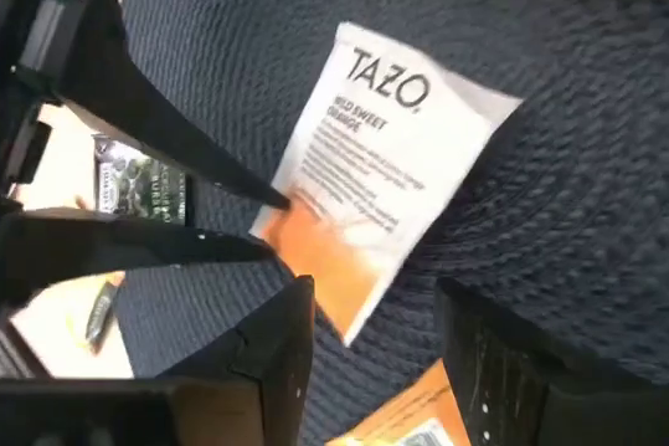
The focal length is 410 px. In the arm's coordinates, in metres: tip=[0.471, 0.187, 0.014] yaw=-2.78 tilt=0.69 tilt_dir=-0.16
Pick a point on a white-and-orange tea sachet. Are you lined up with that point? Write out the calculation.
White-and-orange tea sachet: at (381, 162)
Where the gripper would land if lowered straight down: (410, 283)
Gap right in the image ≈ -0.009 m
Gap up in the image ≈ 0.036 m
Image right, in the arm's axes = (cos(yaw), sin(yaw)) = (cos(-2.78), sin(-2.78)) = (-0.935, -0.354)
Image up, in the arm's axes = (-sin(yaw), cos(yaw)) = (0.354, -0.935)
Move = gap right × image right + gap up × image up = -0.009 × (-0.935, -0.354) + 0.036 × (0.354, -0.935) = (0.021, -0.030) m
Goal = tip + move = (0.471, 0.187) + (0.021, -0.030) = (0.492, 0.157) m
Length of the move = √(0.021² + (-0.030)²) = 0.037 m
Lined up (within 0.02 m)? 0.037 ≥ 0.02, so no
